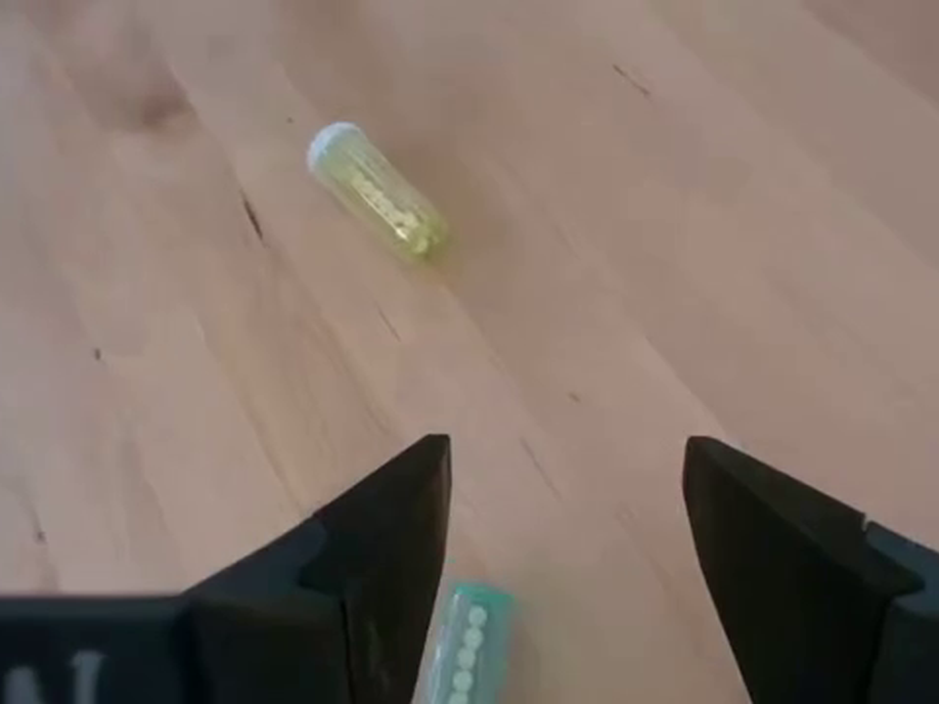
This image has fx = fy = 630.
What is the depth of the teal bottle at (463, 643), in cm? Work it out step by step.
Actual size ≈ 2.2 cm
Edge pixels: (438, 641), (508, 648)
Size in the image = √((508 − 438)² + (648 − 641)²) = 70 px
Distance from the camera = focal length × actual size ÷ size in the image = 630 × 2.2 ÷ 70 = 19.8 cm
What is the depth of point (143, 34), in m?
0.330
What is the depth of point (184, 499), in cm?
24.9
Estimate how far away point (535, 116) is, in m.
0.270
